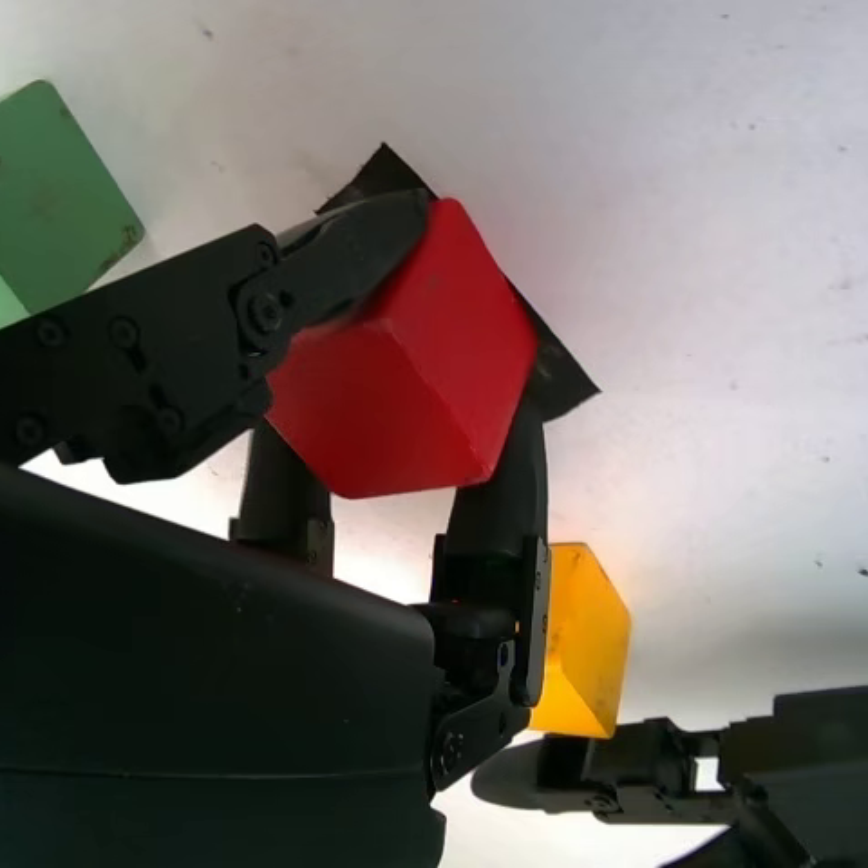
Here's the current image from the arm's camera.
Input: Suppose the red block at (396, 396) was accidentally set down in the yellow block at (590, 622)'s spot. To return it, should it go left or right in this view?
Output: left
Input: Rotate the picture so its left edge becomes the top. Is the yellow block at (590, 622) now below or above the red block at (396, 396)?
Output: below
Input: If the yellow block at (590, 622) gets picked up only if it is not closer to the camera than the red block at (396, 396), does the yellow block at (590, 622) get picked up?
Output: yes
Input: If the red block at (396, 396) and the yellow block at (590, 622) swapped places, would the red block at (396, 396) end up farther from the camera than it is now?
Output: yes
